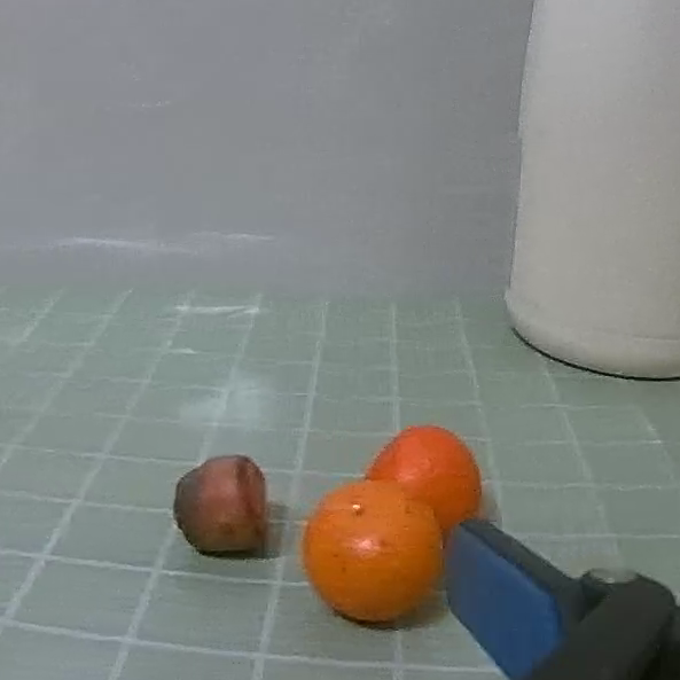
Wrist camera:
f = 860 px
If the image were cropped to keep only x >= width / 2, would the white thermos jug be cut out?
no
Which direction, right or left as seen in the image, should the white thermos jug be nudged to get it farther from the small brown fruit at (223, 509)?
right
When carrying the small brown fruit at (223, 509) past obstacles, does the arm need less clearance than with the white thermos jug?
yes
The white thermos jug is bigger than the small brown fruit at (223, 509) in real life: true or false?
true
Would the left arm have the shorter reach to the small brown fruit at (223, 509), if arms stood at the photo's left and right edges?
yes
